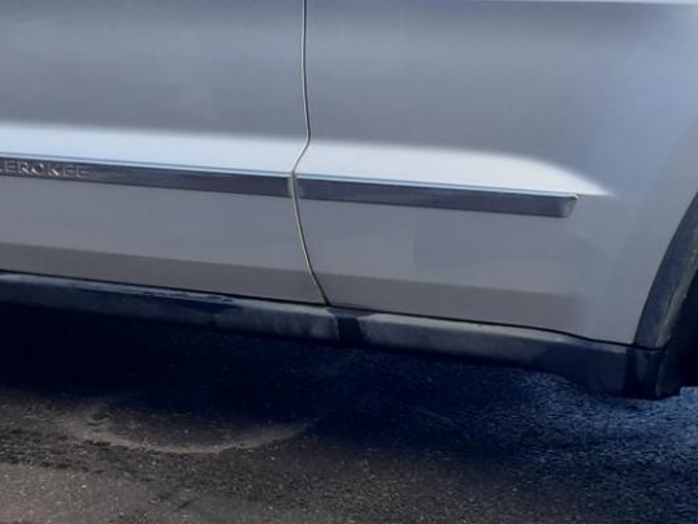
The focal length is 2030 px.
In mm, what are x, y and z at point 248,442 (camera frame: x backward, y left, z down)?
(-4798, 233, 423)

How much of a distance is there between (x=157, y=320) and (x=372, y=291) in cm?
57

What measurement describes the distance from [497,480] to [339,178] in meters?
0.90

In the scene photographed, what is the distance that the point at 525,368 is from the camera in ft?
13.6

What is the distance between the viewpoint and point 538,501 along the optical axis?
4.45m

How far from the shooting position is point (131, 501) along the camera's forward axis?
14.6ft

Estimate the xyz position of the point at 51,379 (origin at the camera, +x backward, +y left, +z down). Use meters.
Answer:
(-5.30, 0.76, 0.30)

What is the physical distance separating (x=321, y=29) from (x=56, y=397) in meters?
1.53

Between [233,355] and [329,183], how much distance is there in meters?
1.47

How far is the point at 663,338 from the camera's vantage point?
3.90m

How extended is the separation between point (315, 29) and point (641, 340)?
2.94 feet

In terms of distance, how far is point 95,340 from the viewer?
5.60 m

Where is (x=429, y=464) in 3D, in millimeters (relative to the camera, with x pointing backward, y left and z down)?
(-4667, -186, 464)

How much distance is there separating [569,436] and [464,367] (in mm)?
579

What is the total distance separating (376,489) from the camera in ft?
14.8

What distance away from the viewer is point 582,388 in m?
4.08

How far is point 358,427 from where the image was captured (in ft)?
16.1

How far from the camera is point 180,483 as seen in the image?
4542 millimetres
